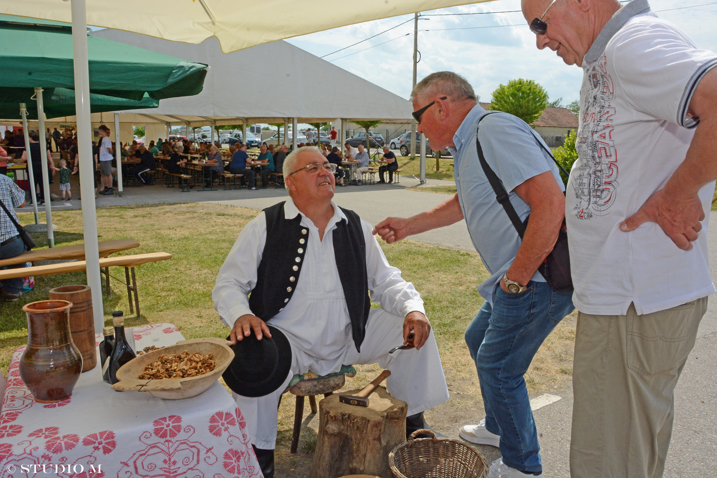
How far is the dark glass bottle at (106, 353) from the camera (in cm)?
202.5
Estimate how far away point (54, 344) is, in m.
1.674
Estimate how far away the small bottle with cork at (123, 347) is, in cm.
192.6
